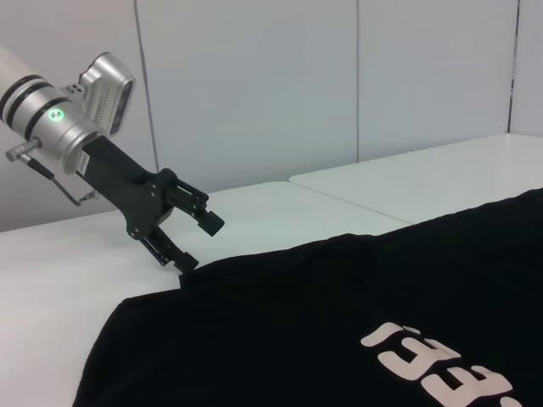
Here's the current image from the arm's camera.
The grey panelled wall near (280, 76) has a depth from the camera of 87.2 centimeters.
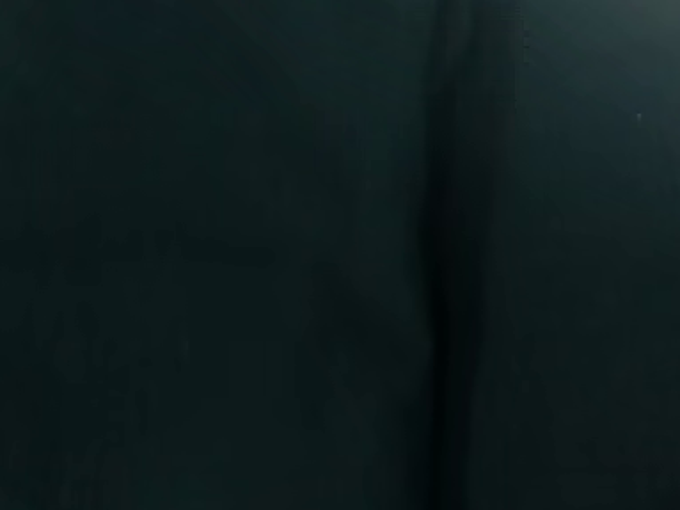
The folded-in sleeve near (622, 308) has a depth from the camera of 21.3 centimeters.
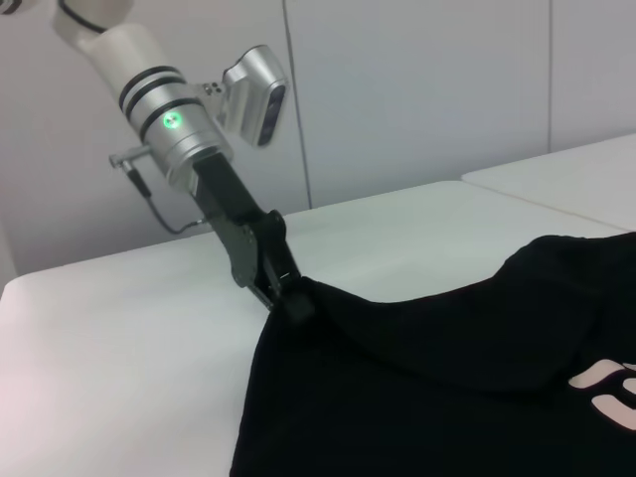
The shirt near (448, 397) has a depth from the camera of 36.4 centimeters.
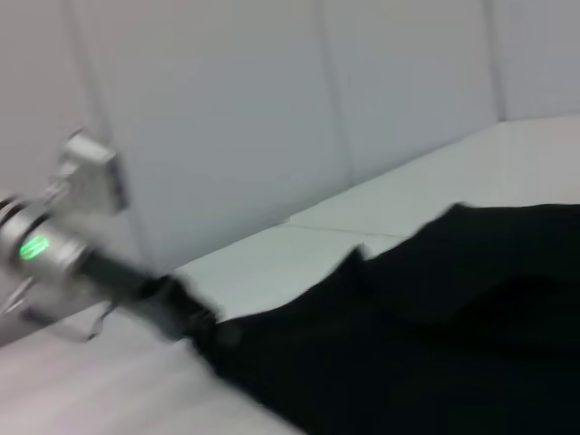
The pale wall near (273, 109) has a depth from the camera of 89.1 centimeters.
